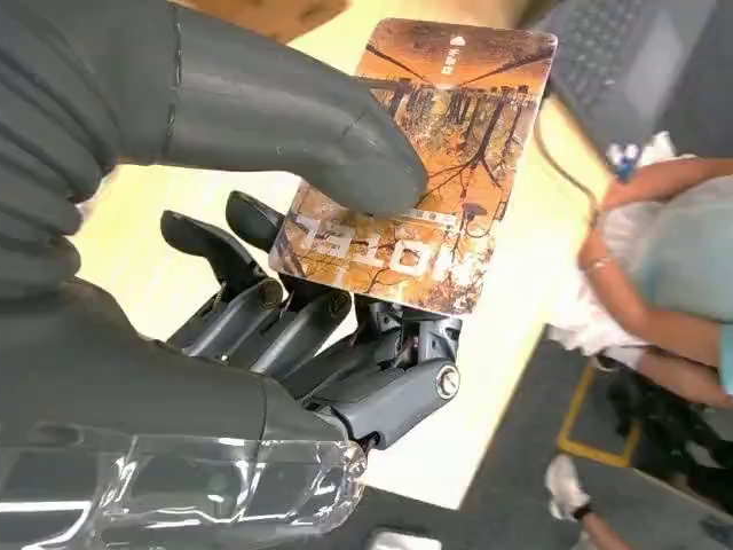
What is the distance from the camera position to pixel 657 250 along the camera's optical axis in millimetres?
751

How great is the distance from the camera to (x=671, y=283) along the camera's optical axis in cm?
71.5

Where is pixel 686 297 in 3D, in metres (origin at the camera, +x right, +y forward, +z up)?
(0.476, 0.691, -0.033)

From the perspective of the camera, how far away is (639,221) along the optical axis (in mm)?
818

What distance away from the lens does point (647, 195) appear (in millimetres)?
826

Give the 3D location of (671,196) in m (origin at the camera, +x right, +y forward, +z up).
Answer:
(0.527, 0.806, 0.136)

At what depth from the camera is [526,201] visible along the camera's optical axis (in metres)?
0.491

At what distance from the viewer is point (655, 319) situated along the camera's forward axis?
0.719 meters

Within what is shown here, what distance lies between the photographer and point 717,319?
65.5 centimetres

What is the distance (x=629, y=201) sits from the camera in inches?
33.30

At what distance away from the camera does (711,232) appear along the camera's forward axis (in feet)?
2.213
